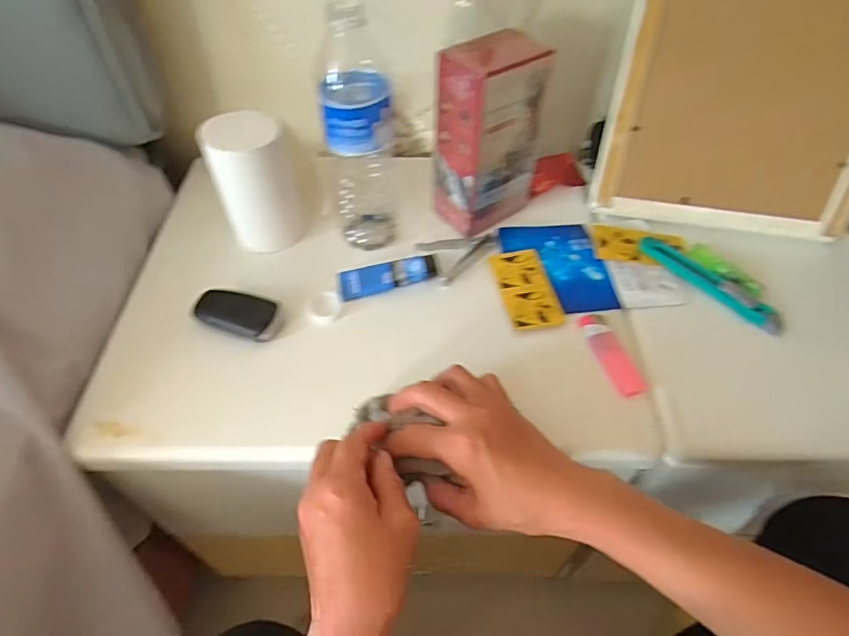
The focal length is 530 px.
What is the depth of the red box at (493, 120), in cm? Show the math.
Edges: (492, 32), (480, 233)
Real span ≈ 19.6 cm
Apparent span = sqrt((492 - 480)^2 + (233 - 32)^2) = 201 px
Depth = focal length * real span / apparent span = 530 * 19.6 / 201 = 51.7 cm
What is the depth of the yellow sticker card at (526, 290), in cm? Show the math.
Edges: (510, 252), (541, 329)
Real span ≈ 7.9 cm
Apparent span = sqrt((541 - 510)^2 + (329 - 252)^2) = 83 px
Depth = focal length * real span / apparent span = 530 * 7.9 / 83 = 50.4 cm
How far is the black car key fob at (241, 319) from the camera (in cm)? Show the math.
Edges: (194, 303), (280, 325)
Real span ≈ 8.0 cm
Apparent span = sqrt((280 - 194)^2 + (325 - 303)^2) = 89 px
Depth = focal length * real span / apparent span = 530 * 8.0 / 89 = 47.6 cm
